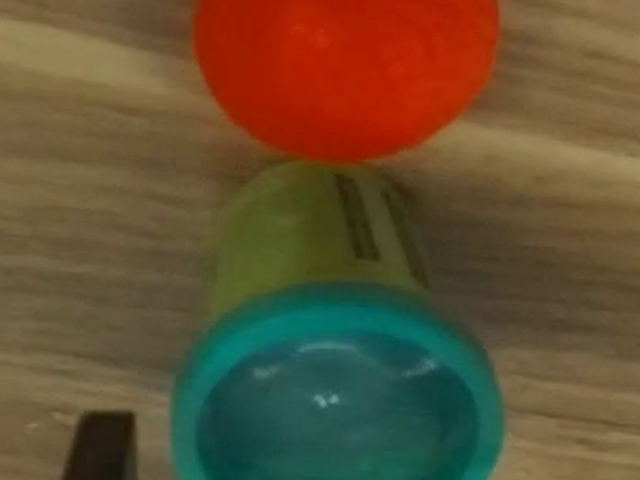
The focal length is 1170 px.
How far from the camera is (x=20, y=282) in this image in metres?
0.224

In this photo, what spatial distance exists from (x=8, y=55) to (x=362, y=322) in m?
0.079

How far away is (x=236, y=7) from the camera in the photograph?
0.157m

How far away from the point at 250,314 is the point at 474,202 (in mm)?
67

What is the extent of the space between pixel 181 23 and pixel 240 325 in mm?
58

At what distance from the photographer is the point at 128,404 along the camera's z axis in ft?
0.797

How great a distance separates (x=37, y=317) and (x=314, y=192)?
6.6 cm

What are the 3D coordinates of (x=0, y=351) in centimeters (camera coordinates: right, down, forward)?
(-6.5, 2.3, 23.3)

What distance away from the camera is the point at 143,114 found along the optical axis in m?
0.206

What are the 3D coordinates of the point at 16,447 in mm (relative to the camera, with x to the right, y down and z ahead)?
(-66, 45, 248)

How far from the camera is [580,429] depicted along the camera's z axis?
0.254 metres

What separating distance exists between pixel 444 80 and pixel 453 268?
2.89 inches

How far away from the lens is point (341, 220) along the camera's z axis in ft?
0.633

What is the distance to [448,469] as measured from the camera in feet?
0.604

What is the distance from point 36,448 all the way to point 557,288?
0.374 feet

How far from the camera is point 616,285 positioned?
23.4 cm

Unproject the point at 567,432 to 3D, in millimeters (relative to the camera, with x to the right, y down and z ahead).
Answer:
(53, 42, 255)

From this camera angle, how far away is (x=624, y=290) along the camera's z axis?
23.4cm
